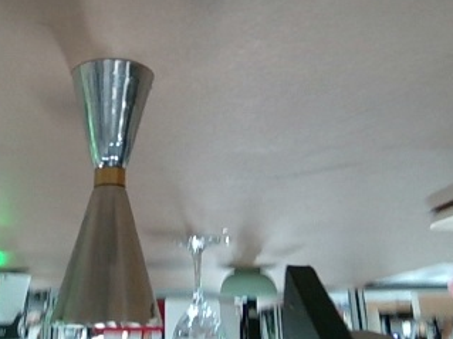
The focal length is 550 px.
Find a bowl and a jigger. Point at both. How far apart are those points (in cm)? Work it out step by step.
Bowl: at (247, 282), depth ≈ 121.7 cm
Jigger: at (107, 197), depth ≈ 24.8 cm
Difference across the image ≈ 44.2 cm
Depth difference = 121.7 − 24.8 = 96.9 cm
Distance = √(difference across the image² + depth difference²) = √(44.2² + 96.9²) = 106.5 cm
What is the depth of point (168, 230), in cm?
71.7
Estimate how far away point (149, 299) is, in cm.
23.0
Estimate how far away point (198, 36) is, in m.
0.233
